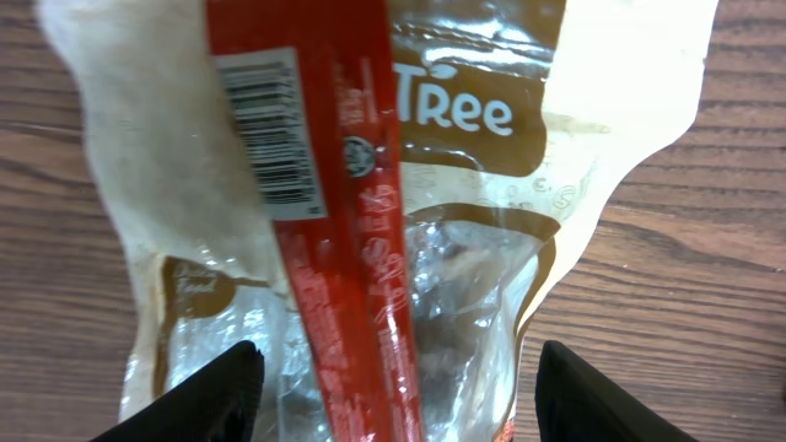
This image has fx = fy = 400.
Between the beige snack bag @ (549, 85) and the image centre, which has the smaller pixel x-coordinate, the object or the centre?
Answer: the centre
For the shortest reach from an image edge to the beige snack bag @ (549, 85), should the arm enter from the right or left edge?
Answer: right
